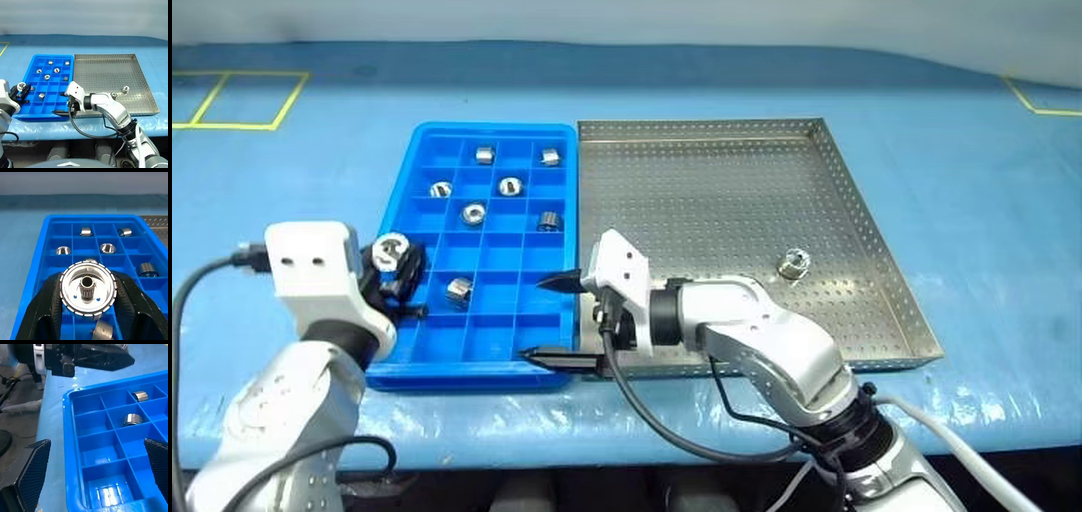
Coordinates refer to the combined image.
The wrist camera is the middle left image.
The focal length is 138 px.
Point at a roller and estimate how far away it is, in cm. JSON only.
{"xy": [87, 289], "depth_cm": 7.6}
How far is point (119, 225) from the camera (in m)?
0.33
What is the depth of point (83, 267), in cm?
9.2
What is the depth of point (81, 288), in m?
0.08
